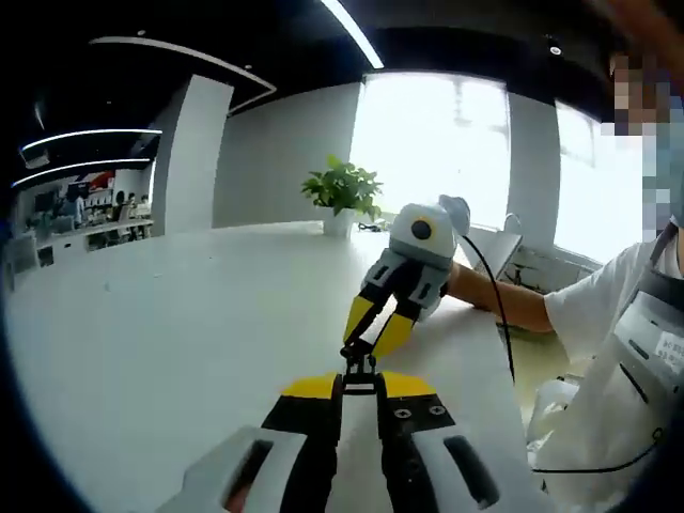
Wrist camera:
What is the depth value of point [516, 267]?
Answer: About 1.79m.
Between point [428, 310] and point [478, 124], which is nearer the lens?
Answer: Point [428, 310].
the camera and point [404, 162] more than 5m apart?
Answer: Nope.
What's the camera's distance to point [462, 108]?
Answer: About 1.77m.
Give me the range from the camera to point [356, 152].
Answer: About 2.39m.
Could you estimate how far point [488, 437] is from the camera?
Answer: About 0.11m.
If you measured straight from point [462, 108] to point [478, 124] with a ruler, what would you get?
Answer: About 0.25m.
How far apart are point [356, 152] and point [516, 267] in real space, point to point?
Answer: About 2.14m.
